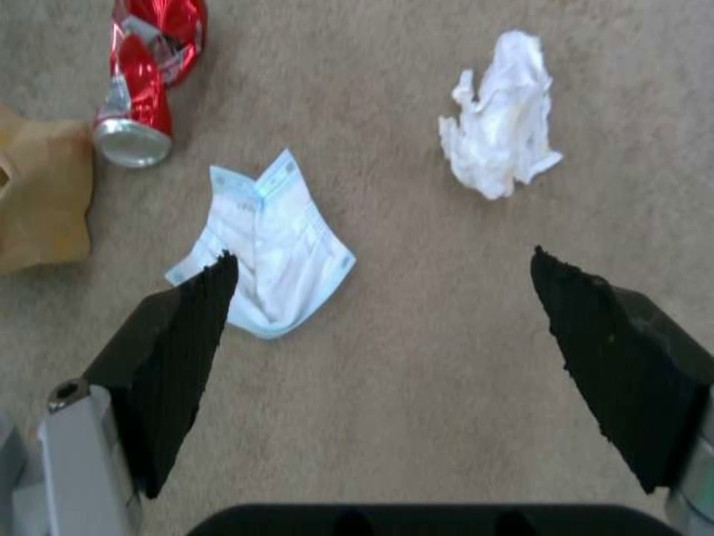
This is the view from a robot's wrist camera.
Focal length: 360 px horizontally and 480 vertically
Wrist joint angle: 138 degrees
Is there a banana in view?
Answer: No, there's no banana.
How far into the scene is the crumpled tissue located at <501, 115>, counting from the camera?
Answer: 27.5 cm
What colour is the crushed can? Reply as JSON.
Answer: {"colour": "red and silver"}
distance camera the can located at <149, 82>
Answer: 27.0 cm
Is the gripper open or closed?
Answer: The gripper is open.
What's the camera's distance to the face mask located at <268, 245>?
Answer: 27.2 cm
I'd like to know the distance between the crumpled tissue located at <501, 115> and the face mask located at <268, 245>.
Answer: 19.2 cm
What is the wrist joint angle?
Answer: 138 degrees
